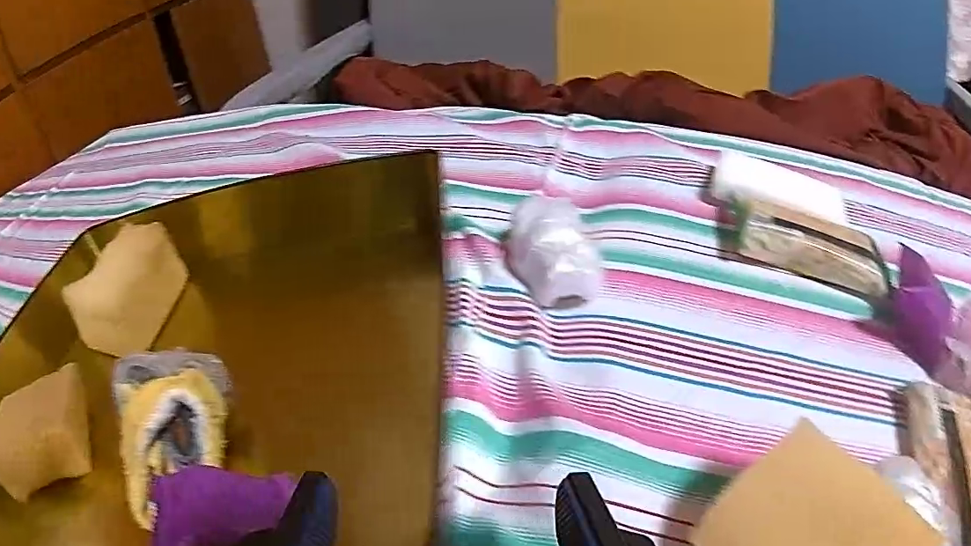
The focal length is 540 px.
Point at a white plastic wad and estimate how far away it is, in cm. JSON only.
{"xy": [554, 252], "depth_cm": 26.3}
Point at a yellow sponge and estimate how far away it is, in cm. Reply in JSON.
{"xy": [814, 538], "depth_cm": 12.9}
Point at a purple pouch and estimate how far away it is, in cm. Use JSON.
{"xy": [211, 512], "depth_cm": 16.6}
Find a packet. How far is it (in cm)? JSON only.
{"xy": [792, 226], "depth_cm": 26.6}
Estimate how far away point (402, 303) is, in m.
0.292
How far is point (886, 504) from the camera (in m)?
0.121
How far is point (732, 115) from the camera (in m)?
0.407
